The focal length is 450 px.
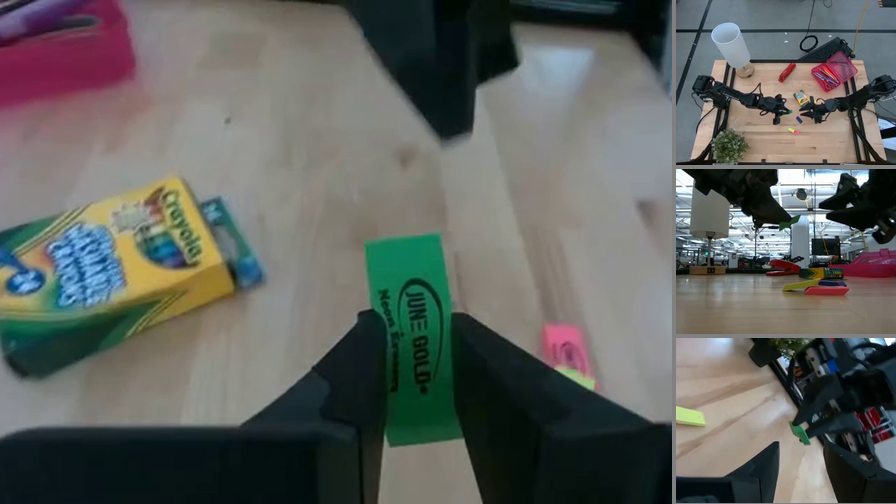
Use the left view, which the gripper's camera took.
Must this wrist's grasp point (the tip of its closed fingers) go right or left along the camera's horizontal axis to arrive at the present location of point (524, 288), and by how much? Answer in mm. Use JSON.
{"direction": "right", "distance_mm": 91}

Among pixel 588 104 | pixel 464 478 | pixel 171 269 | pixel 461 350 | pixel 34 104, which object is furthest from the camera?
pixel 588 104

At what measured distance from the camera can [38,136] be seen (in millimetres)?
323

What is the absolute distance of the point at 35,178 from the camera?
11.76 inches

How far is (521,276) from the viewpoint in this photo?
263 mm

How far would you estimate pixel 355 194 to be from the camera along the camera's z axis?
301 mm

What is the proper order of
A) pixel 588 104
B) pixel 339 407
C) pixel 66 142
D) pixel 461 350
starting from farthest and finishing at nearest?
pixel 588 104 > pixel 66 142 > pixel 461 350 > pixel 339 407

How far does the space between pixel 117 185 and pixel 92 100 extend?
96mm

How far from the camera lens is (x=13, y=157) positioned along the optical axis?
309 mm

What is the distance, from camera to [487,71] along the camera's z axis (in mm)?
226

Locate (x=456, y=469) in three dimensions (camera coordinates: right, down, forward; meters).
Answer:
(0.055, 0.098, 0.198)

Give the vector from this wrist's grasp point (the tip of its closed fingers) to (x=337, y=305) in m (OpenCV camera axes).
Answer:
(-0.020, 0.009, 0.141)

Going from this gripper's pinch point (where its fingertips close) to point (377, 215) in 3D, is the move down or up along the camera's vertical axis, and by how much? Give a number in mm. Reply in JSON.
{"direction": "up", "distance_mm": 44}

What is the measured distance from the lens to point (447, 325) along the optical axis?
10.1 centimetres

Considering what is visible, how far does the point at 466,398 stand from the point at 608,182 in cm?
30.0

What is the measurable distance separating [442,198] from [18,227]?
23.8 cm

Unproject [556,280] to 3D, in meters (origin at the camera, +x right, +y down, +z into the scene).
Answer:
(0.133, 0.017, 0.262)

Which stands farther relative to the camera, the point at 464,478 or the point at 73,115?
the point at 73,115

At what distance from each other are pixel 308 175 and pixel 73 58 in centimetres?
18.7

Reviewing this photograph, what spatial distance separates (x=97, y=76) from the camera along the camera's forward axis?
0.349 m

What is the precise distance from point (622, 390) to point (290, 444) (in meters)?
0.246

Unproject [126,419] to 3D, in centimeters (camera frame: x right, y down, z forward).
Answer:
(-9.3, 7.5, 21.1)

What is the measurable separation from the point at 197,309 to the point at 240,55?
0.246 m

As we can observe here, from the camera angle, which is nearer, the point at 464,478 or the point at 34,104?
the point at 464,478

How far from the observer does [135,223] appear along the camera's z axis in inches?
9.63

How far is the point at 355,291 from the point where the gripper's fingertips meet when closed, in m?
0.146

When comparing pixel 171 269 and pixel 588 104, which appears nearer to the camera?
pixel 171 269
